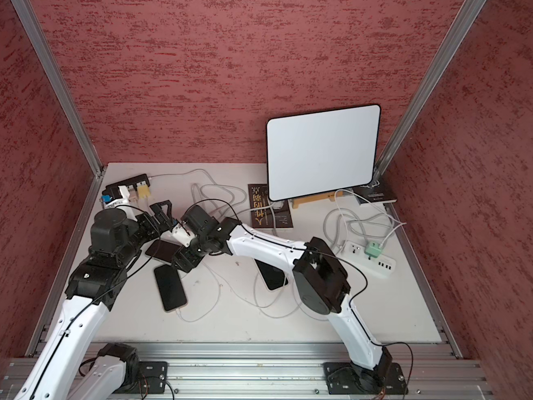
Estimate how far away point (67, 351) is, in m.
0.438
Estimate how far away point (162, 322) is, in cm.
84.7
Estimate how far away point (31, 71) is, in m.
0.850
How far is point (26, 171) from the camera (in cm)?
82.3
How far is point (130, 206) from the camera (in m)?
0.593
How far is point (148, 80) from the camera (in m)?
0.968
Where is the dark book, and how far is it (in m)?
(266, 213), 1.077 m
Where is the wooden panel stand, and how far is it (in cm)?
(296, 203), 108.2 cm
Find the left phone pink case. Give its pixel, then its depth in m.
(167, 275), 0.929 m
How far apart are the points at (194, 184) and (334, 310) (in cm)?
72.3
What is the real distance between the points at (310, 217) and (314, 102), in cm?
40.6
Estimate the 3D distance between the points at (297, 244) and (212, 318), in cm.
41.4
